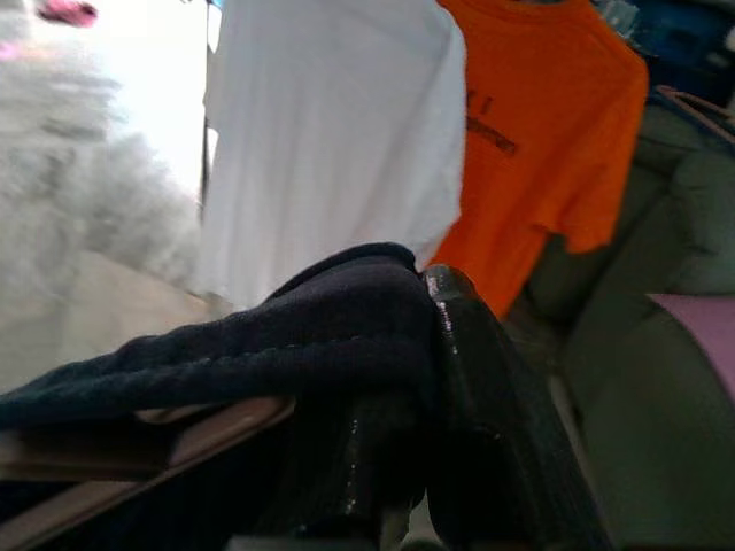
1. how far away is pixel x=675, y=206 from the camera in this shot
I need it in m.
0.811 metres.
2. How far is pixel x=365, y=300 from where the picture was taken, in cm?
6.8 centimetres.
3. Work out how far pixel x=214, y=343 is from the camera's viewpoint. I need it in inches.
2.9 inches.
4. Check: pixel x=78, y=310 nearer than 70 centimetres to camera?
No.
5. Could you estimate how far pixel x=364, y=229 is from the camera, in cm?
68.5 centimetres.
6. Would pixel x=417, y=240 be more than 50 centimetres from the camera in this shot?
Yes.
